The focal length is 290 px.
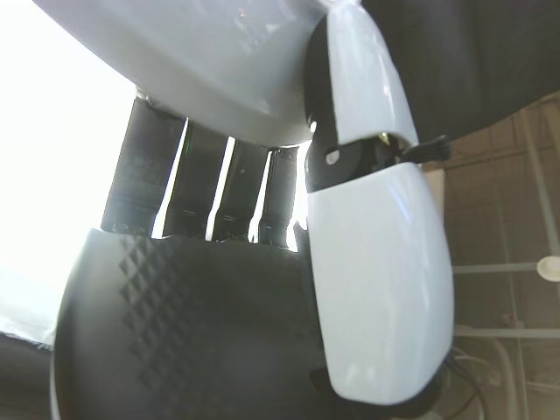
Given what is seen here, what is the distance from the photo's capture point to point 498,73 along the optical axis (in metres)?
0.794

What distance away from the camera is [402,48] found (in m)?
0.794

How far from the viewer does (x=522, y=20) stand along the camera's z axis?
70.4 cm

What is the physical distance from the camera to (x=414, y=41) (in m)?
0.779

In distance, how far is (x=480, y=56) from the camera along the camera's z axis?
30.45 inches

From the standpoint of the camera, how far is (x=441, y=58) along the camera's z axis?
31.30 inches

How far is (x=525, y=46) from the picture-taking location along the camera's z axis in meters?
0.740

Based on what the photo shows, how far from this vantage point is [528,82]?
2.622ft

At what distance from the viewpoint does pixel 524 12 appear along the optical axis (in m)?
0.693
